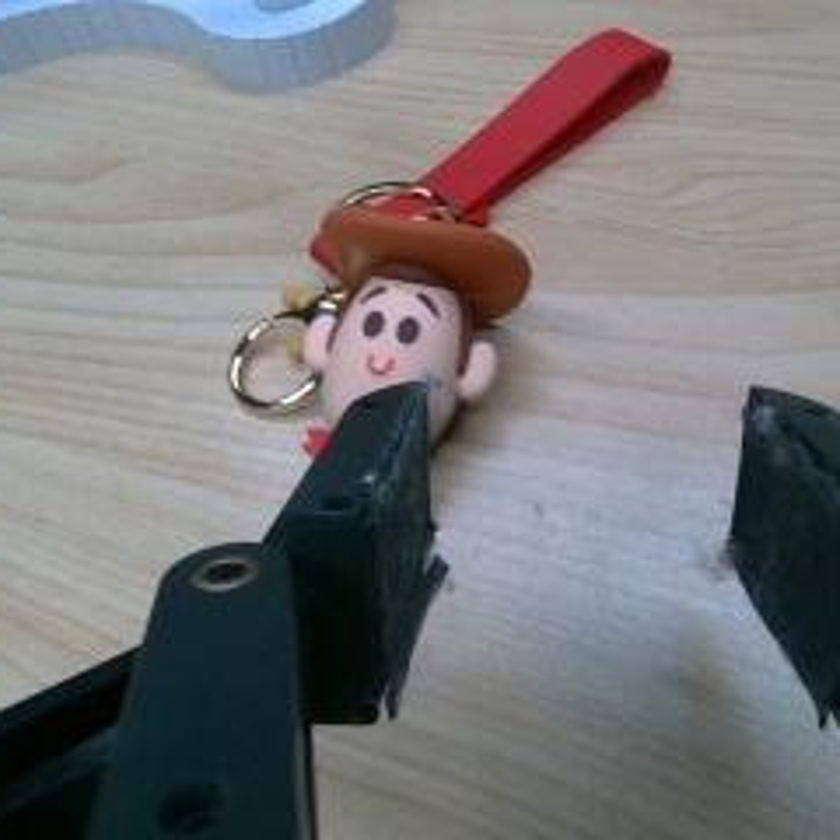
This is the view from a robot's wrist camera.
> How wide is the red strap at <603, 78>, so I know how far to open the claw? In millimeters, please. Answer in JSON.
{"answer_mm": 18}
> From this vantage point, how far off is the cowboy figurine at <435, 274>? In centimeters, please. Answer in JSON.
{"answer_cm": 14}
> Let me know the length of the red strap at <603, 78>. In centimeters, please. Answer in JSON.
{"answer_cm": 6}
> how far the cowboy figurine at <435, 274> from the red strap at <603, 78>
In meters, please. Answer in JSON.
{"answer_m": 0.08}
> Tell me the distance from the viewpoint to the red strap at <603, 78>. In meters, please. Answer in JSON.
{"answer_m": 0.19}
